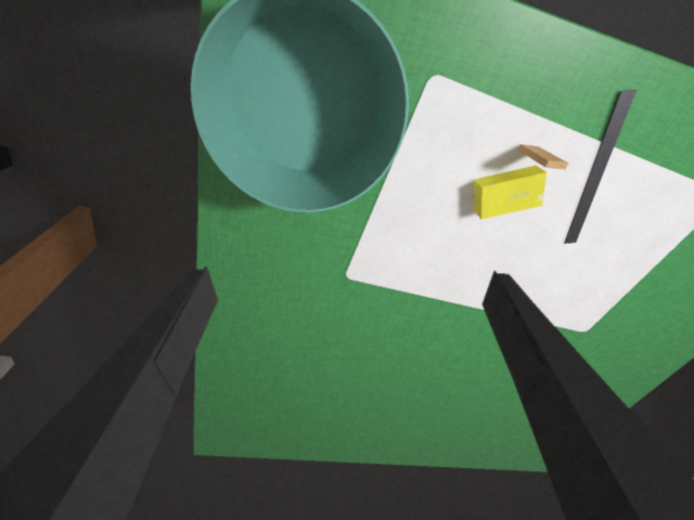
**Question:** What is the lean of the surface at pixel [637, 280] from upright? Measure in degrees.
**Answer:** approximately 87°

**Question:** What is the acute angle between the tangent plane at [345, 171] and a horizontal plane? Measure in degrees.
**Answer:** approximately 82°

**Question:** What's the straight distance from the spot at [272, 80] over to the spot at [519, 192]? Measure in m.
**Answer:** approximately 0.367 meters

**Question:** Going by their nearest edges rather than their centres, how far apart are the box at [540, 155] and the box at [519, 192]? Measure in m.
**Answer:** approximately 0.019 meters

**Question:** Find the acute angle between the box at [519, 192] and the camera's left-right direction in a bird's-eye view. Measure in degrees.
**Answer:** approximately 12°

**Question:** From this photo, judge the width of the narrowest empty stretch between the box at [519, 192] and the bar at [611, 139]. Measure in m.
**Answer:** approximately 0.080 meters

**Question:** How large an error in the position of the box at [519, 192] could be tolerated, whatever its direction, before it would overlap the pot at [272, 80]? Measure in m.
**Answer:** approximately 0.164 meters

